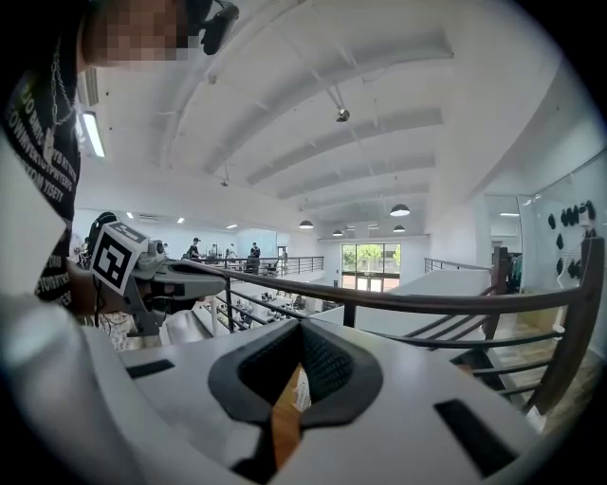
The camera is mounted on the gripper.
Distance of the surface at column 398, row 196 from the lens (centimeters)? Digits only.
450.9

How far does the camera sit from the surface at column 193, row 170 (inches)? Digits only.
125.9

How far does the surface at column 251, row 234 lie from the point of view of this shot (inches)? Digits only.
221.1

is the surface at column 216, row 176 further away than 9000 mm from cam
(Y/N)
N

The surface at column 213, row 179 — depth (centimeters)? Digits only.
390.8

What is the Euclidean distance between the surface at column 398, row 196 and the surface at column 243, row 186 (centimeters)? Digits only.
558.2

